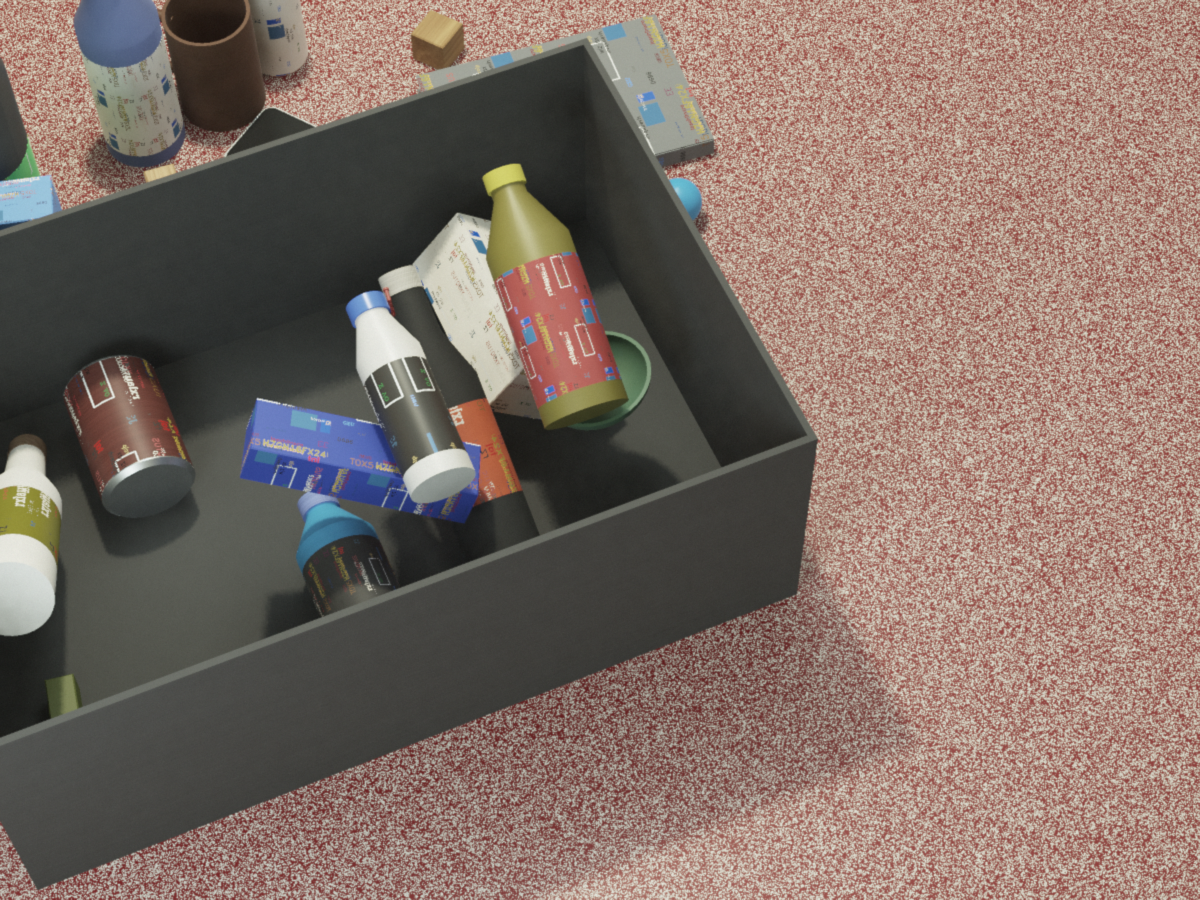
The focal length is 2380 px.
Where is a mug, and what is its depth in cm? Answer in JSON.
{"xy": [214, 62], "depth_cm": 198.9}
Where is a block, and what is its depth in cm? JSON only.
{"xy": [437, 40], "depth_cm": 207.4}
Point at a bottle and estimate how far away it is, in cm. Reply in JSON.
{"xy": [27, 538], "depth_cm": 168.7}
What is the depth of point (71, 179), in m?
2.04
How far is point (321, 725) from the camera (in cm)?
166.6
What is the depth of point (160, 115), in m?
2.00
